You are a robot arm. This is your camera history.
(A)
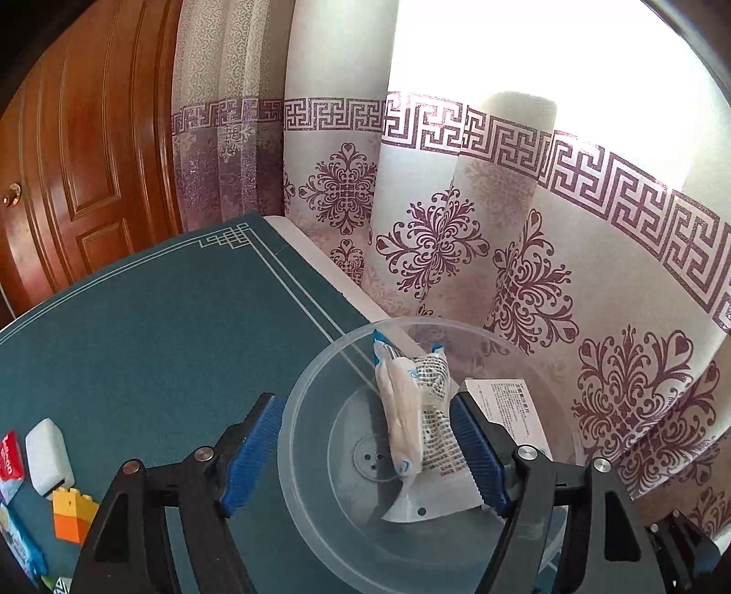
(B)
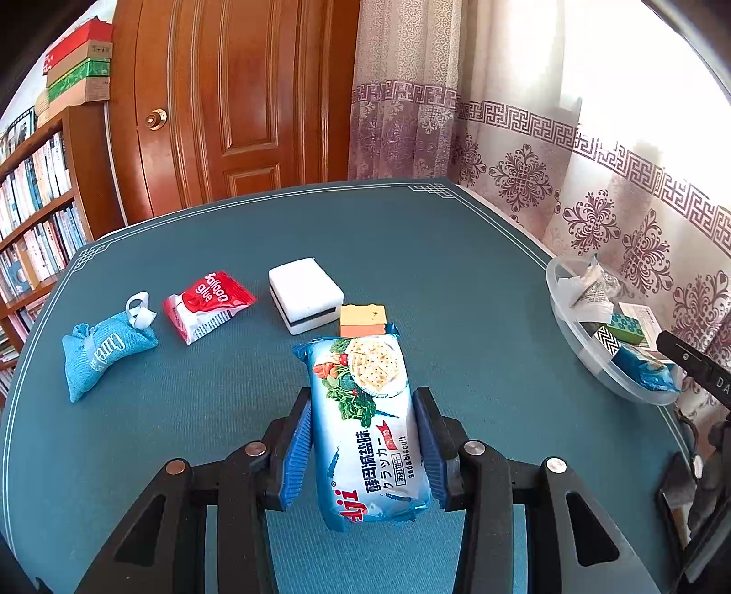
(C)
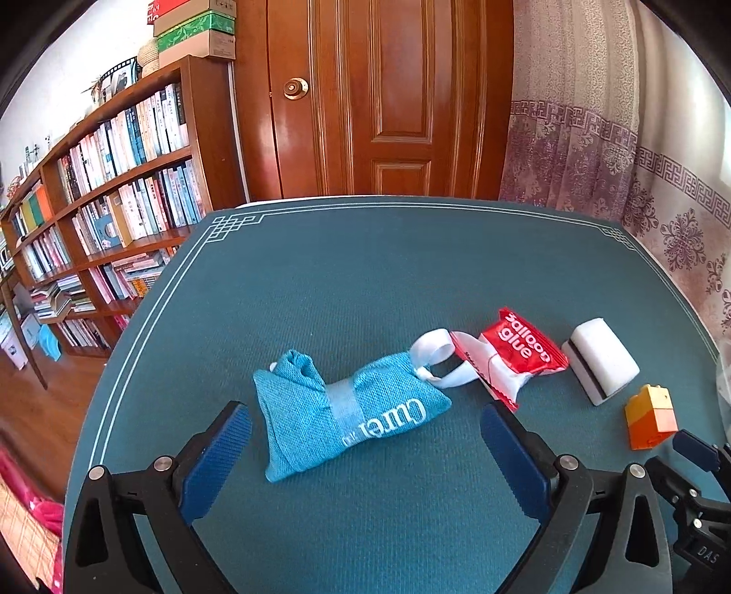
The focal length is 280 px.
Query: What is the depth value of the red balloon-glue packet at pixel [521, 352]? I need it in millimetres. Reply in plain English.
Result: From the viewpoint of this photo, the red balloon-glue packet at pixel [521, 352] is 162 mm away.
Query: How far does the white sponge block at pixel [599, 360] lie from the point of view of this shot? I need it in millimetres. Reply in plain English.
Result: Measured from the camera, the white sponge block at pixel [599, 360] is 148 mm away.
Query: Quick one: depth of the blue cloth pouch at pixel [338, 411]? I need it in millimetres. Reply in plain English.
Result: From the viewpoint of this photo, the blue cloth pouch at pixel [338, 411] is 124 mm away.
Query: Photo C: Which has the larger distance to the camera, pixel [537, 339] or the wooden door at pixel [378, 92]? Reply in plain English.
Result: Seen from the camera, of pixel [537, 339] and the wooden door at pixel [378, 92] the further one is the wooden door at pixel [378, 92].
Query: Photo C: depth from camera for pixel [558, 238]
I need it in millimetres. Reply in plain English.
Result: Pixel [558, 238] is at a depth of 315 mm.
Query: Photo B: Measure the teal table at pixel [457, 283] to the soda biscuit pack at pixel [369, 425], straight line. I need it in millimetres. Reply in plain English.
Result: The straight-line distance between the teal table at pixel [457, 283] and the soda biscuit pack at pixel [369, 425] is 215 mm.
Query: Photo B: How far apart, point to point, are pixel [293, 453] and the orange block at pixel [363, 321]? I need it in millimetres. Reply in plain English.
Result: Pixel [293, 453] and the orange block at pixel [363, 321] sit about 120 mm from each other.
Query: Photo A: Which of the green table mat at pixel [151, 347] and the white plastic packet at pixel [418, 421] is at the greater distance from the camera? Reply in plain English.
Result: From the camera's viewpoint, the farther of the green table mat at pixel [151, 347] and the white plastic packet at pixel [418, 421] is the green table mat.
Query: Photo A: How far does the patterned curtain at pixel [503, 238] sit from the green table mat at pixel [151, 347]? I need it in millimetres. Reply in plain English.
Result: Straight-line distance, the green table mat at pixel [151, 347] to the patterned curtain at pixel [503, 238]: 372 mm.
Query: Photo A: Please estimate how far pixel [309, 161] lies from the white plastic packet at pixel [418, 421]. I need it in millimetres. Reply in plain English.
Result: The actual distance between pixel [309, 161] and the white plastic packet at pixel [418, 421] is close to 354 mm.
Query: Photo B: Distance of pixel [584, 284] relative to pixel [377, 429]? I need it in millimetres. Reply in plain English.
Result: From pixel [377, 429] to pixel [584, 284] it is 276 mm.
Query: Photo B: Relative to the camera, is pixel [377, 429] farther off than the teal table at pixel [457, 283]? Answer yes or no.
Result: No
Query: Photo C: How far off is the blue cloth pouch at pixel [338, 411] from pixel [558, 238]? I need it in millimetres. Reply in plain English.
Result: Pixel [558, 238] and the blue cloth pouch at pixel [338, 411] are 373 mm apart.
